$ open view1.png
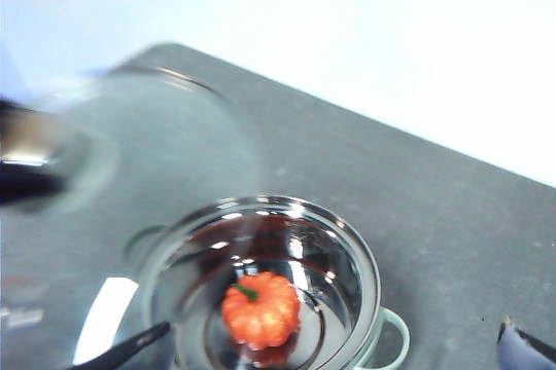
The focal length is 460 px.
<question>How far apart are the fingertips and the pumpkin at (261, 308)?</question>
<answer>33.9 cm</answer>
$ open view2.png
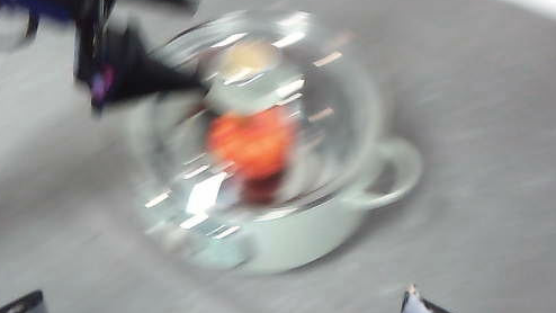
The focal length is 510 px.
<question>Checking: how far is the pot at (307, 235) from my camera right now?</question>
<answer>45.3 cm</answer>
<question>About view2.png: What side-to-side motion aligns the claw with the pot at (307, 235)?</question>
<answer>right by 7.4 cm</answer>
